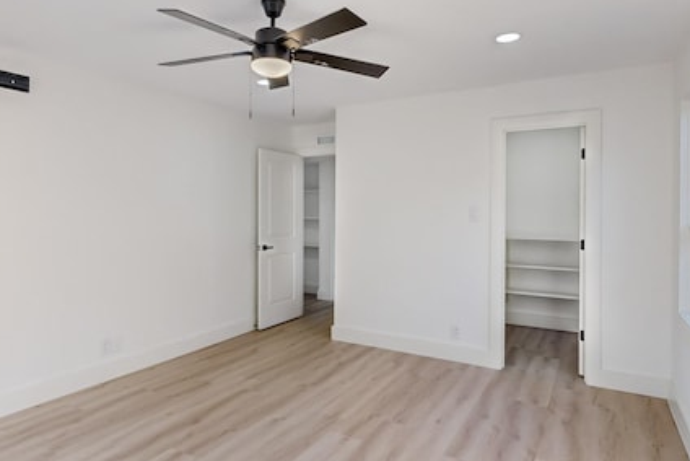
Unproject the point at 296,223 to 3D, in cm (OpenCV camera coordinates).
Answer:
(-61, -9, 598)

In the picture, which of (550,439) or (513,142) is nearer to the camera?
(550,439)

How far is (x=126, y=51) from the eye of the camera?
3143 mm

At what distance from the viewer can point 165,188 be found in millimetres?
4276

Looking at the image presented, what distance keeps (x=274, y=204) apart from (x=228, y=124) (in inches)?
42.6

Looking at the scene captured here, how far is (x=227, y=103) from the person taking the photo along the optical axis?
185 inches

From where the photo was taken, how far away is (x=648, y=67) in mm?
3719

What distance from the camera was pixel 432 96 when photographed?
14.8 feet

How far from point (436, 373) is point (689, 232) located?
6.79 feet

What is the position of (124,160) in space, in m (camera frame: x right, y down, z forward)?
(-1.84, -0.59, 3.88)

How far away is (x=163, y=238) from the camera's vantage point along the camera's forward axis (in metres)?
4.29

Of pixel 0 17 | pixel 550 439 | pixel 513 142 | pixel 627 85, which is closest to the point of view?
pixel 0 17

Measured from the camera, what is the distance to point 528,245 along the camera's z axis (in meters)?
6.09

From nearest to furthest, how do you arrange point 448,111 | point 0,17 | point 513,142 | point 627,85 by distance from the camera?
point 0,17 → point 627,85 → point 448,111 → point 513,142

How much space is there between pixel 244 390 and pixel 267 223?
2.22 metres

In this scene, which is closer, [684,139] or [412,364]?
[684,139]

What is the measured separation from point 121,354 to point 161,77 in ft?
7.54

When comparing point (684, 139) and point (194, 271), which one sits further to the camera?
point (194, 271)

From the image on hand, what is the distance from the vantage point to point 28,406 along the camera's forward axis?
3.24 metres

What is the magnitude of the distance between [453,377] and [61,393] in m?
3.02

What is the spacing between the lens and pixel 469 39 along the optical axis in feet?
10.1

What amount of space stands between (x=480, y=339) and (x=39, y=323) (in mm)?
3541

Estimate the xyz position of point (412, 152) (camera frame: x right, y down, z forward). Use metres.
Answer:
(0.63, -0.75, 4.65)
